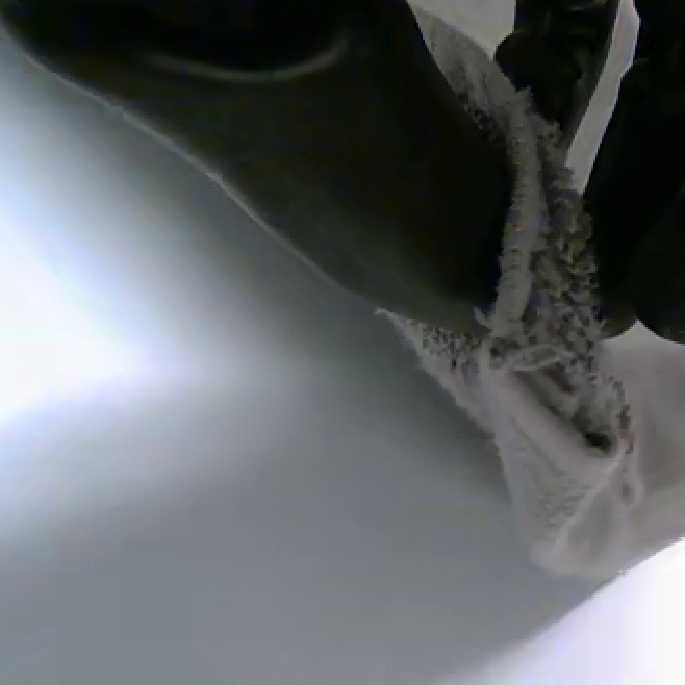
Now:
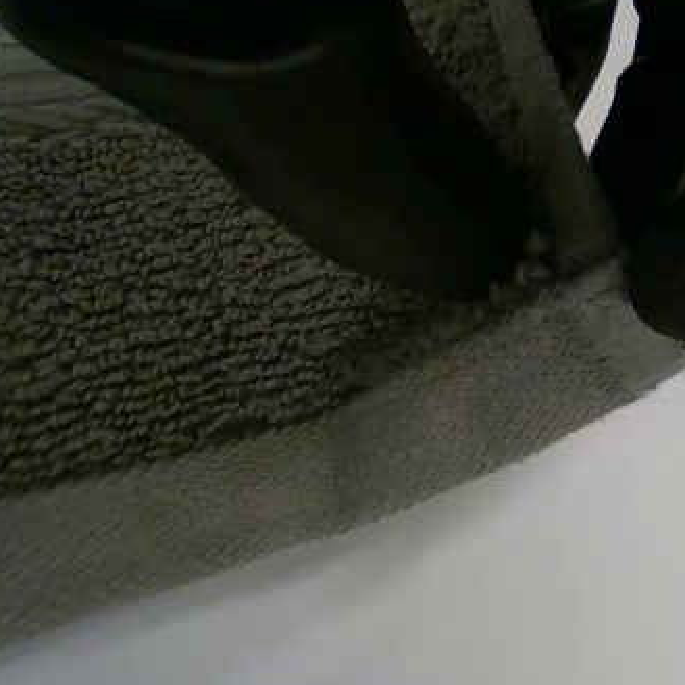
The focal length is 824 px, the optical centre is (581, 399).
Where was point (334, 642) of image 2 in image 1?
out of view
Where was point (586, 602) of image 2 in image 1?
out of view
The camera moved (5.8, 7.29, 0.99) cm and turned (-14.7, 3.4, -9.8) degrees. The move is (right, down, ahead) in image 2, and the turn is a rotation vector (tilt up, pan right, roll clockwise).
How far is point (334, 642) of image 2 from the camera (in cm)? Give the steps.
Match in image 1: out of view, so can't triangulate
Depth ≈ 18.9 cm
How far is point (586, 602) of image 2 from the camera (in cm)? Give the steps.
Match in image 1: out of view, so can't triangulate
Depth ≈ 25.9 cm
